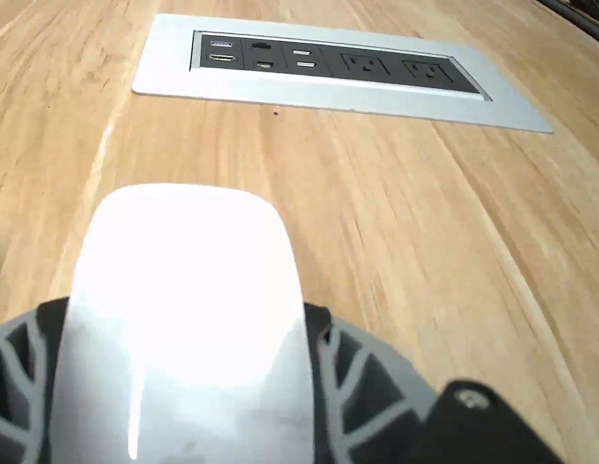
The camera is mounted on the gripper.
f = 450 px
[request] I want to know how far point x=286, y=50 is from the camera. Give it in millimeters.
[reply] 293 mm.
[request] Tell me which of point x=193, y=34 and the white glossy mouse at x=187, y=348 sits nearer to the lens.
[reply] The white glossy mouse at x=187, y=348.
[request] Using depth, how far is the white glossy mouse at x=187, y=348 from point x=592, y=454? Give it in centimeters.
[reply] 12.6 cm.
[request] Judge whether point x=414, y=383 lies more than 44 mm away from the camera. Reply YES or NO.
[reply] YES.
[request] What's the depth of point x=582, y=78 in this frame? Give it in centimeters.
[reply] 37.0 cm.
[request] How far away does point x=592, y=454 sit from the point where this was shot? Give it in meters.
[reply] 0.135 m.
